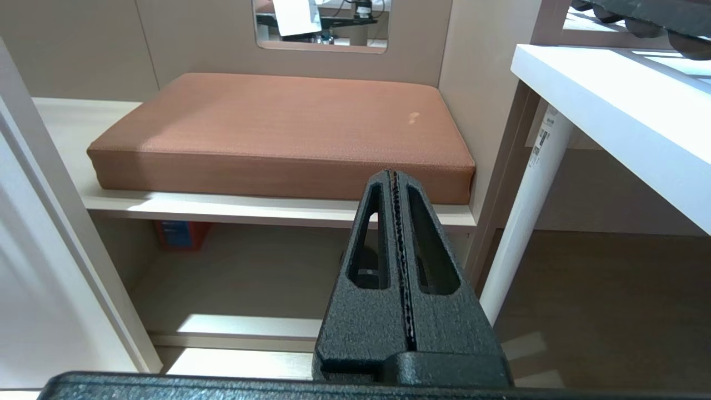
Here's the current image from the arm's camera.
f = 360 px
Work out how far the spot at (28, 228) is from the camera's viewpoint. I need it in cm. Somewhere near 50.4 cm.
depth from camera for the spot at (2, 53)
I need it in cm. I'd say 41.8 cm.
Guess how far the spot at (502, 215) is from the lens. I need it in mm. 595 mm from the camera.
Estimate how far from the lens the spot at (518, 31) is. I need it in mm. Approximately 473 mm.
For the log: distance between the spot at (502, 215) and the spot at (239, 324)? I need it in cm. approx 61.8 cm
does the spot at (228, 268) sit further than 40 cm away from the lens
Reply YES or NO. YES
